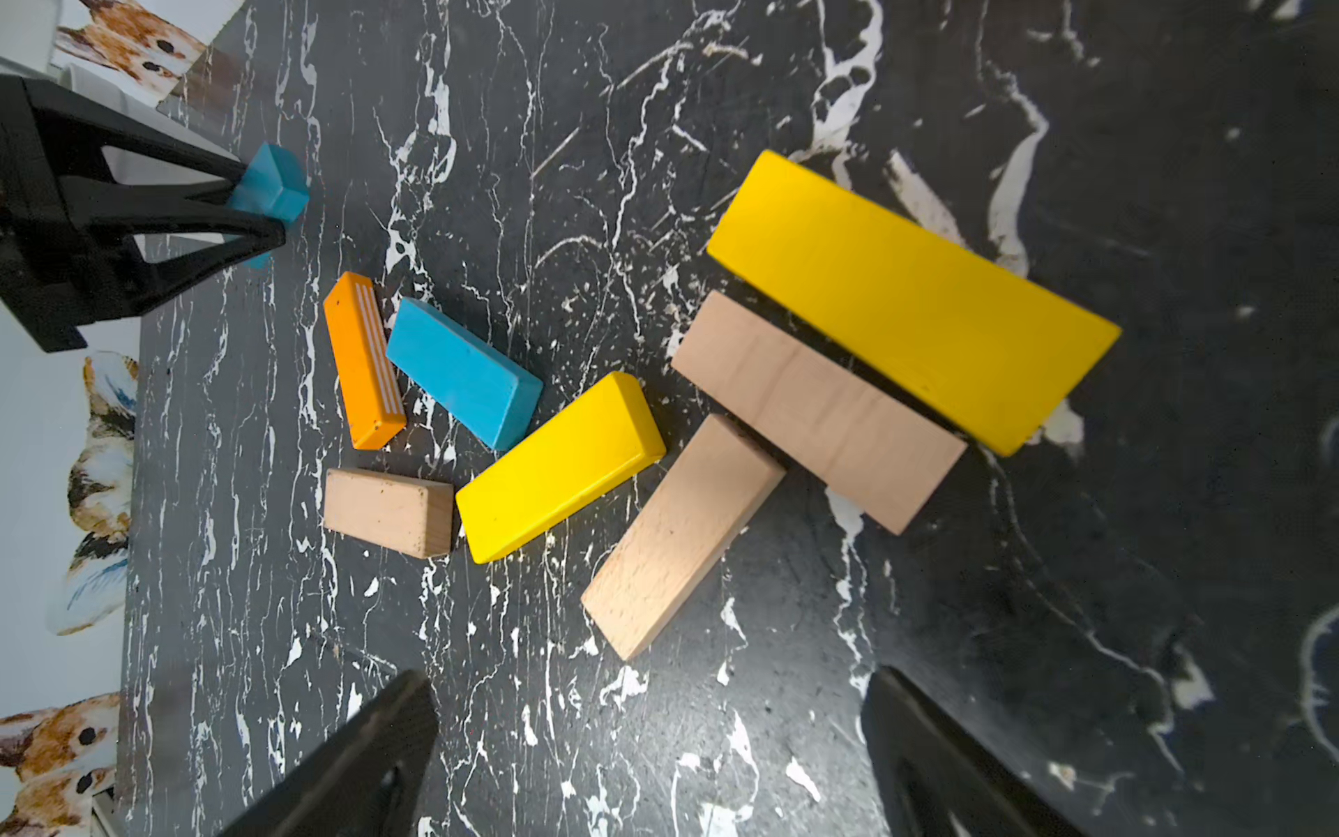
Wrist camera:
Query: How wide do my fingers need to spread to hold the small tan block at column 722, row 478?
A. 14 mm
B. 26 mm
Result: B. 26 mm
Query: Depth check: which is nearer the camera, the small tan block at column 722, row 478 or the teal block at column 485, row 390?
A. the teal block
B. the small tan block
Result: B. the small tan block
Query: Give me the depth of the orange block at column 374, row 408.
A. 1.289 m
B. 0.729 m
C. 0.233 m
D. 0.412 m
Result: C. 0.233 m
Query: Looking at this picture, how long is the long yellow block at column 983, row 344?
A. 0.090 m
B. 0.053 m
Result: A. 0.090 m
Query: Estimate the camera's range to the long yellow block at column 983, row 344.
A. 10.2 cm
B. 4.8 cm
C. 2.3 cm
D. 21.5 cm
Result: A. 10.2 cm
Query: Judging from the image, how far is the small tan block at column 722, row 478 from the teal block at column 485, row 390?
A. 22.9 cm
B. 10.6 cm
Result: B. 10.6 cm
